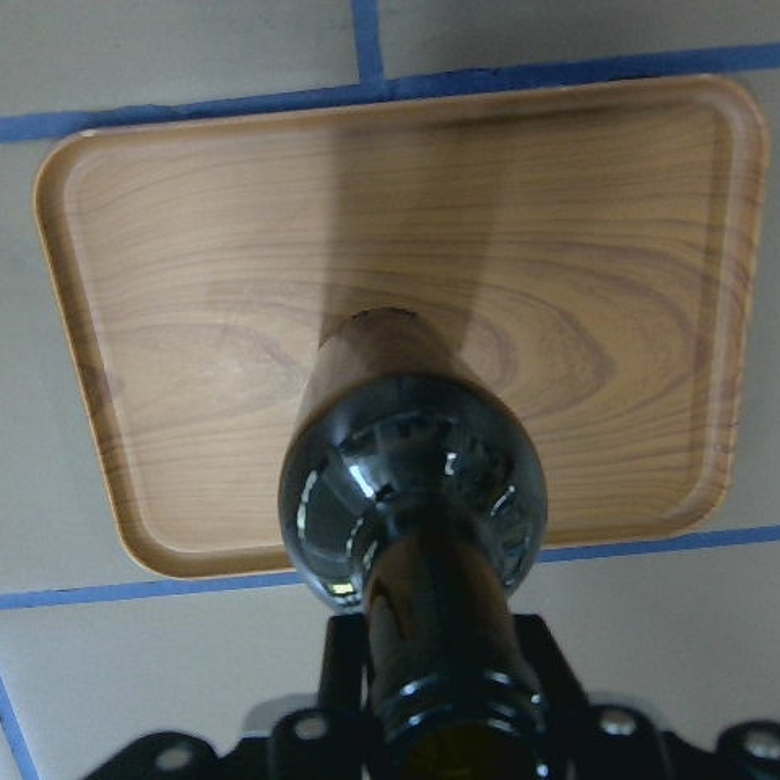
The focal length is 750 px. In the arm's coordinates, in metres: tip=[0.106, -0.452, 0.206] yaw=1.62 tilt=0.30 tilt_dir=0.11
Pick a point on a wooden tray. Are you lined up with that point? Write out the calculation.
Wooden tray: at (566, 231)
Where the gripper would land: (395, 340)
Error right in the image ~ 0.077 m
Error up in the image ~ 0.051 m
Image right, in the arm's axes = (cos(yaw), sin(yaw)) = (cos(1.62), sin(1.62)) = (-0.049, 0.999)
Image up, in the arm's axes = (-sin(yaw), cos(yaw)) = (-0.999, -0.049)
Move = error right * image right + error up * image up = 0.077 * (-0.049, 0.999) + 0.051 * (-0.999, -0.049) = (-0.055, 0.074) m
New position = tip + move = (0.106, -0.452) + (-0.055, 0.074) = (0.051, -0.378) m
Distance to move = sqrt((-0.055)**2 + 0.074**2) = 0.092 m
Lined up (within 0.02 m)? 0.092 >= 0.02, so no
